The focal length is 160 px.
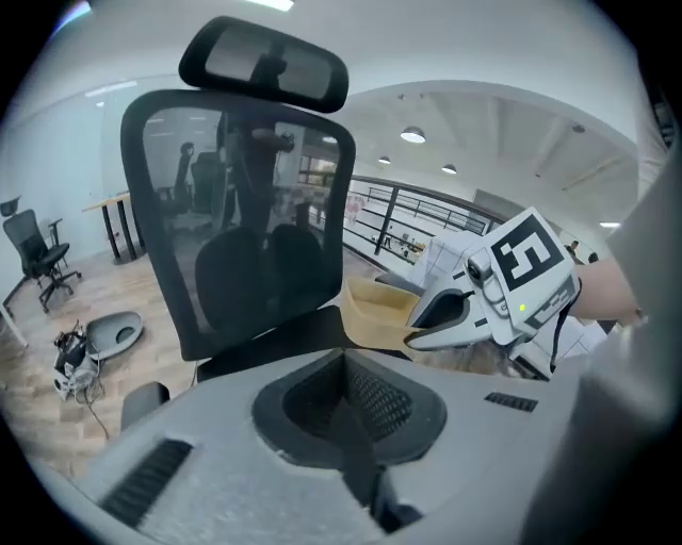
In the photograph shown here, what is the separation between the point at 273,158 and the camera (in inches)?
11.04

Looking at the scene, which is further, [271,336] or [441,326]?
[271,336]

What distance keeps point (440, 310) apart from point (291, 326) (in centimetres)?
41.2

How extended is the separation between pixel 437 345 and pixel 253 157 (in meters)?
0.42

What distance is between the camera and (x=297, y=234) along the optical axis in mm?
376

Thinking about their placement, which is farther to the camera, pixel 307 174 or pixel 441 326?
pixel 307 174

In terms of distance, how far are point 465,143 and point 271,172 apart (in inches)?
264.82

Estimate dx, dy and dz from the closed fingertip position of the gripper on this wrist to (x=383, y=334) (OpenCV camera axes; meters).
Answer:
(0.043, 0.024, 0.072)

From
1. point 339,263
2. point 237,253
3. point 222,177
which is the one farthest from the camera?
point 339,263

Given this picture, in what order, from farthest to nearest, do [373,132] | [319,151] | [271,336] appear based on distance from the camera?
[373,132], [271,336], [319,151]

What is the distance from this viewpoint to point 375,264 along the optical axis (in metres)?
1.92

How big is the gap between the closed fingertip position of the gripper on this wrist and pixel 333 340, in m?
0.37

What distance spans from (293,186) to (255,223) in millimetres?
120

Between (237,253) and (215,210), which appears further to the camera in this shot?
(237,253)

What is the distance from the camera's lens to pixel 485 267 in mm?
131

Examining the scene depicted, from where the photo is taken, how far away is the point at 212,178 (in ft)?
0.71

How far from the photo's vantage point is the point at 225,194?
0.24 m

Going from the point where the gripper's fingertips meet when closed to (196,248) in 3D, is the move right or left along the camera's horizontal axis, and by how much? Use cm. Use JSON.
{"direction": "left", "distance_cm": 26.3}

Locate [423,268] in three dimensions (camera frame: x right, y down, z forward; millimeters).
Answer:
(303, -6, 550)

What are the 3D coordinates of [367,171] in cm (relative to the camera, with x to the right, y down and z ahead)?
(130.1, -488.0, 714.6)

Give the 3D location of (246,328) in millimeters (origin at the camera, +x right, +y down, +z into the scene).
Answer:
(-227, 140, 343)

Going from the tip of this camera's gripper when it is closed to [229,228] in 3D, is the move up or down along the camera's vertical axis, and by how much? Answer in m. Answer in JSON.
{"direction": "up", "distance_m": 0.134}

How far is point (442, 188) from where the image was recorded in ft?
17.65

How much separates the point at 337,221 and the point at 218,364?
1.601ft

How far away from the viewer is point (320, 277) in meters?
0.46

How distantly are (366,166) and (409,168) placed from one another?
6.927 feet

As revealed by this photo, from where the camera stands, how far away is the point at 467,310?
5.66 inches
